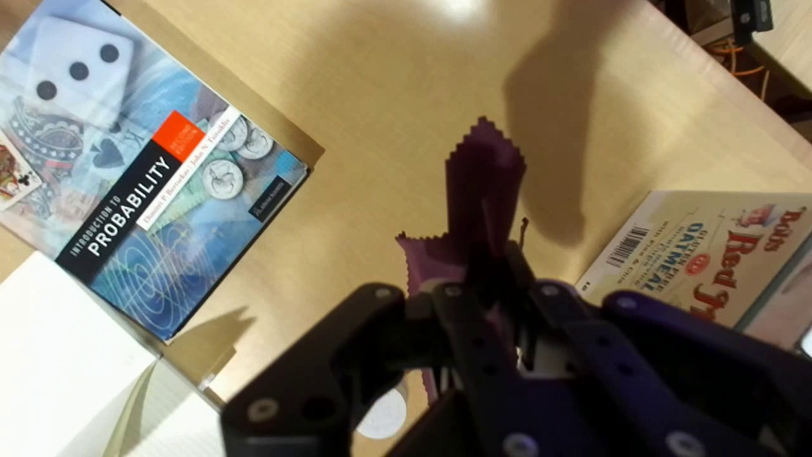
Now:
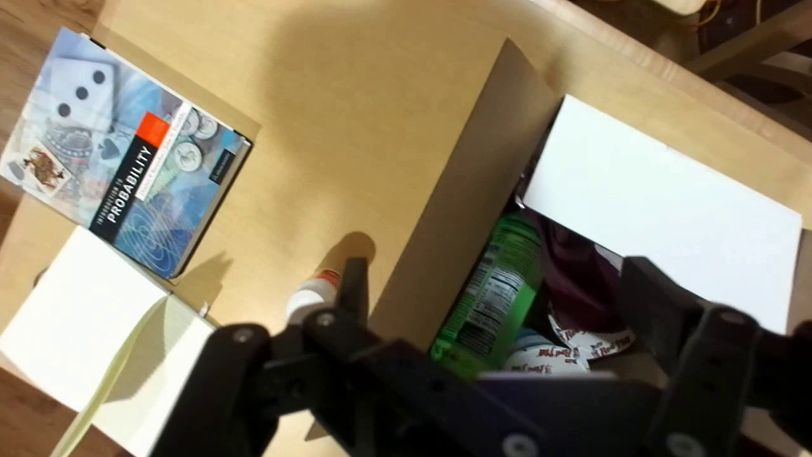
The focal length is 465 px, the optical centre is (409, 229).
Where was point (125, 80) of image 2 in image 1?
[149, 64]
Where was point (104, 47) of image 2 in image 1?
[119, 13]
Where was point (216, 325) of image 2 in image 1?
[218, 402]
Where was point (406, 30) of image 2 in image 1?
[526, 61]
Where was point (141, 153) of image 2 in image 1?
[155, 166]
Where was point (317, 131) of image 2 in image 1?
[396, 168]
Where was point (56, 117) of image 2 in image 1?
[33, 99]
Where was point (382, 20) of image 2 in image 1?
[499, 45]
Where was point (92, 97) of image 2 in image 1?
[95, 79]
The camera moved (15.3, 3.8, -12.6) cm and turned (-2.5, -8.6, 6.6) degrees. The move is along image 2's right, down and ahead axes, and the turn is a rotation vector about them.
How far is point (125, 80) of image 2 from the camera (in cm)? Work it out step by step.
Match in image 1: (149, 64)
Lens distortion: small
Corrected for the turn = (149, 64) rotated by (2.5, 8.6, -6.6) degrees = (214, 79)
Shift in x = 214 - 125 = 89 px
Pixels from centre = 214 - 409 = -195 px
Depth = (focal length * move right - pixels from centre * move ahead) / shift = (465 * 15.3 - (-195) * (-12.6)) / 89 = (7114.5 - 2457) / 89 = 4657.5 / 89 = 52.3 cm
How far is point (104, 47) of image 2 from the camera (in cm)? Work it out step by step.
Match in image 1: (119, 13)
Lens distortion: small
Corrected for the turn = (119, 13) rotated by (2.5, 8.6, -6.6) degrees = (182, 36)
Shift in x = 182 - 104 = 78 px
Pixels from centre = 182 - 409 = -227 px
Depth = (focal length * move right - pixels from centre * move ahead) / shift = (465 * 15.3 - (-227) * (-12.6)) / 78 = (7114.5 - 2860.2) / 78 = 4254.3 / 78 = 54.5 cm
